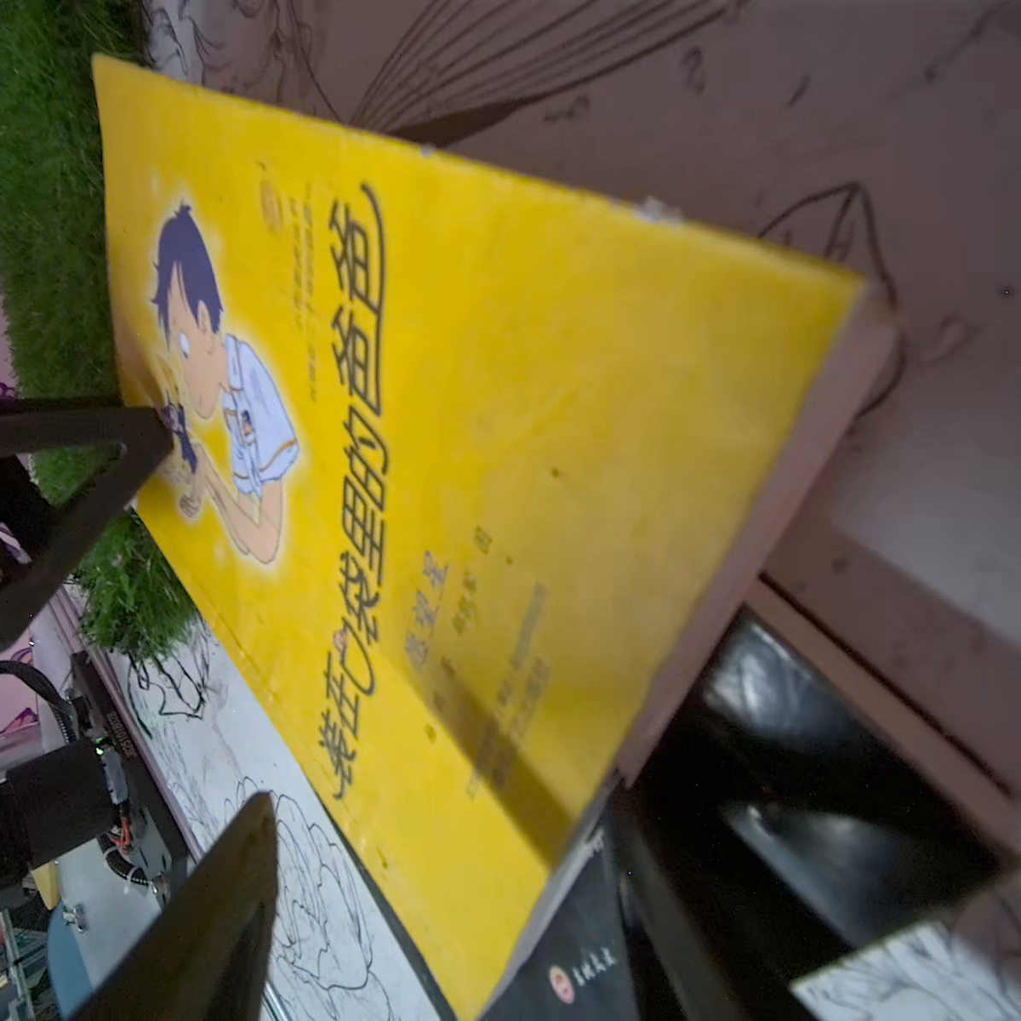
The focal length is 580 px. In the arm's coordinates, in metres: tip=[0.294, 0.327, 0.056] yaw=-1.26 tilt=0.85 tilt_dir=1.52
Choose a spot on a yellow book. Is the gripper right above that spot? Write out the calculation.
Yellow book: at (510, 398)
Spot straight below the gripper: (487, 782)
Gap right in the picture ~ 0.006 m
Gap up in the picture ~ 0.065 m
Picture right, in the arm's axes = (cos(yaw), sin(yaw)) = (cos(-1.26), sin(-1.26)) = (0.306, -0.952)
Picture up, in the arm's axes = (-sin(yaw), cos(yaw)) = (0.952, 0.306)
Move = gap right * picture right + gap up * picture up = 0.006 * (0.306, -0.952) + 0.065 * (0.952, 0.306) = (0.064, 0.014) m
New position = tip + move = (0.294, 0.327) + (0.064, 0.014) = (0.358, 0.341) m
Distance to move = sqrt(0.064**2 + 0.014**2) = 0.066 m
Lined up (within 0.02 m)? 0.066 >= 0.02, so no
